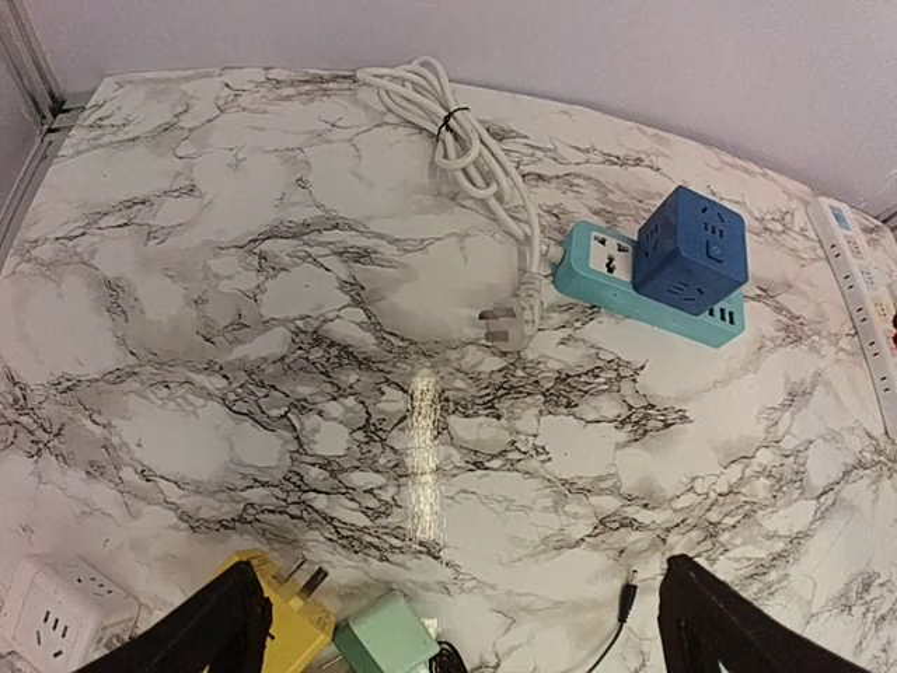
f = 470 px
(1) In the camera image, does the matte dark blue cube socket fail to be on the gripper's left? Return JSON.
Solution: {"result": "yes"}
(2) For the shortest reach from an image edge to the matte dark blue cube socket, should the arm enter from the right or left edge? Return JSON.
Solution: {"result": "right"}
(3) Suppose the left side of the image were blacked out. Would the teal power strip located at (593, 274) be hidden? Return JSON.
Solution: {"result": "no"}
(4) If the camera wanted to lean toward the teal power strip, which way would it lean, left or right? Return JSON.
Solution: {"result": "right"}
